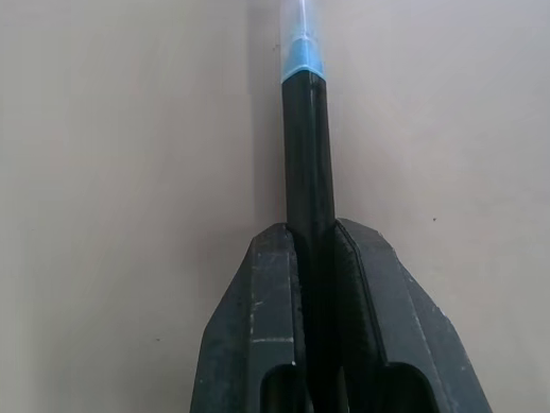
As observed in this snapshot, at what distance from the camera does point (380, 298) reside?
65mm

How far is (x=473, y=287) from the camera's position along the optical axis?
0.098 meters

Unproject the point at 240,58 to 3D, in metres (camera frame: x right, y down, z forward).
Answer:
(-0.010, -0.042, 0.121)

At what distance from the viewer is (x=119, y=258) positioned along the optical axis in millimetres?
98

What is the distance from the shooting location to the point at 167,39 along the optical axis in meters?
0.123

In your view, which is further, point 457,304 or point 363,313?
point 457,304

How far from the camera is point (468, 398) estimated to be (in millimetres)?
55

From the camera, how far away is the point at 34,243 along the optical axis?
3.92 inches

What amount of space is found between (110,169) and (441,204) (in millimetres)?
85

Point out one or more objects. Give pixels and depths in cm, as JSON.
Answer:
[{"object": "blue-capped pen", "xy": [308, 140], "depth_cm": 9.7}]

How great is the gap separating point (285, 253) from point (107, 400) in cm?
5.0

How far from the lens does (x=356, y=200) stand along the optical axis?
0.347ft

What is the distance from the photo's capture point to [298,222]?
0.294 ft

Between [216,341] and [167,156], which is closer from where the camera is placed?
[216,341]

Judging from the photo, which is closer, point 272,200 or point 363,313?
point 363,313

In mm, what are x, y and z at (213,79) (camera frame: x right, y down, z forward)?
(-17, -36, 118)

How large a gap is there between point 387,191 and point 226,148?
0.043 meters

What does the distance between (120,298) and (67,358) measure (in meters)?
0.016
